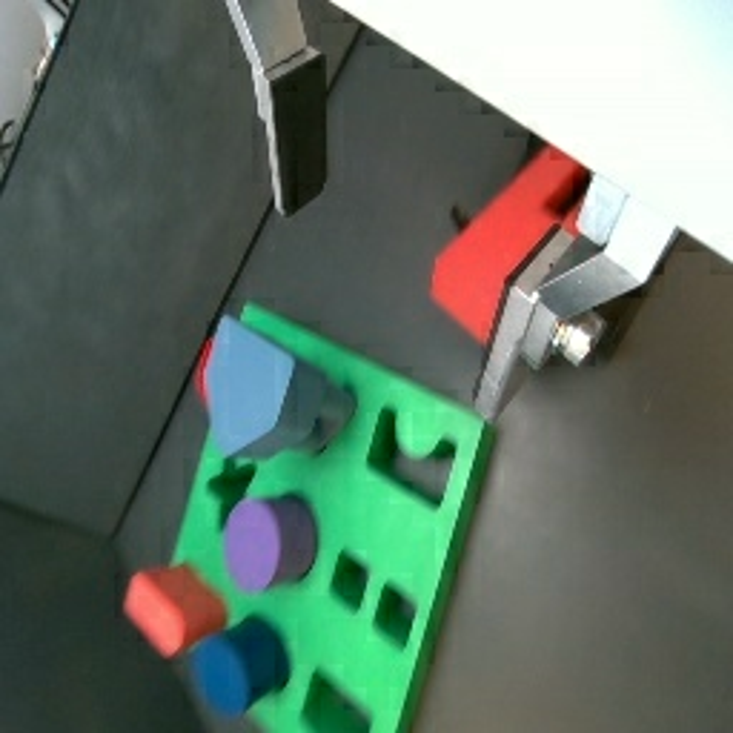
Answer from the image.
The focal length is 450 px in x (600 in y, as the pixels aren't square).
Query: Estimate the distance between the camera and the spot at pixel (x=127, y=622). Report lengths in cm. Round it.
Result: 46 cm
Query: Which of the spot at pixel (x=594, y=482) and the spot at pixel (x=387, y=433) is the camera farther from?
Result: the spot at pixel (x=387, y=433)
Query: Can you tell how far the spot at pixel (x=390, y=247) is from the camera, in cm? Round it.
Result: 41 cm
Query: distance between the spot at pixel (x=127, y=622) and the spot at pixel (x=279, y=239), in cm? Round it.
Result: 34 cm
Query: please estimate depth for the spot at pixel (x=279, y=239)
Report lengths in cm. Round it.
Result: 47 cm
